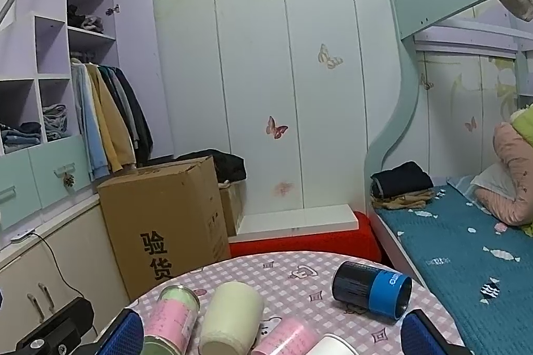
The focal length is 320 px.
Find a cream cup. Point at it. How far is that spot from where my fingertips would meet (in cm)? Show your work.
Where the fingertips would meet: pixel (271, 311), depth ≈ 12.9 cm
Cream cup: pixel (230, 324), depth ≈ 38.5 cm
Ahead = object depth − fingertip depth = 38.5 − 12.9 = 25.6 cm
Right of the fingertips ≈ -4.9 cm
Down from the fingertips ≈ 9.0 cm
Total distance = √(ahead² + right² + down²) = √(25.6² + (-4.9)² + 9.0²) = 27.6 cm
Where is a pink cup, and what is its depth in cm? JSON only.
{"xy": [285, 346], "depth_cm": 35.0}
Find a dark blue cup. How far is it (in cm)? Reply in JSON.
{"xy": [371, 289], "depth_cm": 43.3}
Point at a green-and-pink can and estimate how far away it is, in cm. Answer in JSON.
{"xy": [168, 328], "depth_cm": 39.2}
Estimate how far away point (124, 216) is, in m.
1.222
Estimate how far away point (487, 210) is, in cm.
140.7
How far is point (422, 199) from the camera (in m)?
1.569
